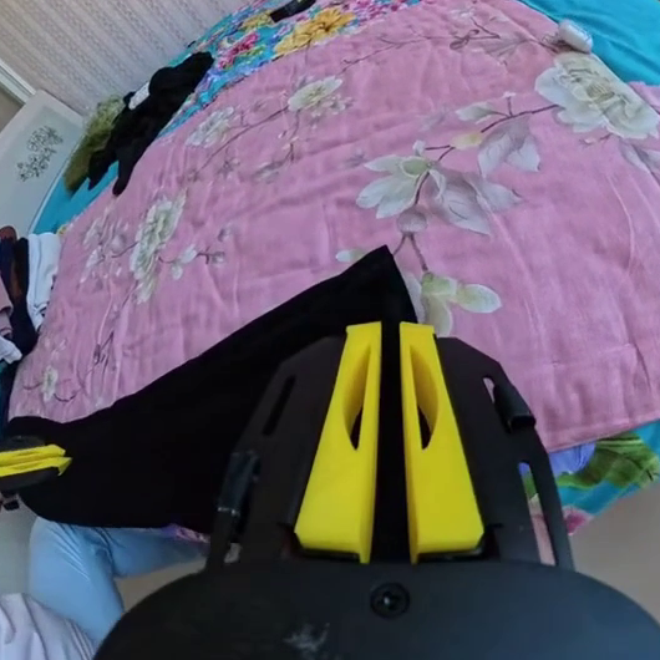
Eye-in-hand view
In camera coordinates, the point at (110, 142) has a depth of one thousand one millimetres.
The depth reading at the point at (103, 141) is one thousand one hundred thirty-six millimetres.
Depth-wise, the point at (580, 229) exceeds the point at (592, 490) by thirty-four millimetres.
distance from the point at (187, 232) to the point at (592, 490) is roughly five hundred seventy-nine millimetres
